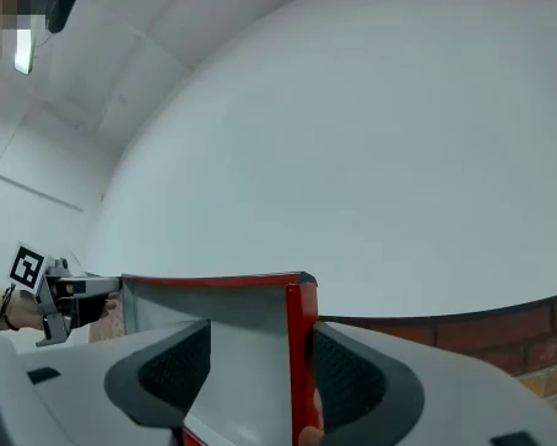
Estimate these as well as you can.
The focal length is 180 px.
As seen in the photo, which lies farther from the camera: the spot at pixel 284,209 or the spot at pixel 156,86?
spot at pixel 156,86
If I'm looking through this camera, how far away is the spot at pixel 133,124 in m? Just the number.
1.763
farther from camera: the spot at pixel 99,205 than the spot at pixel 212,191? (Y/N)
Y.
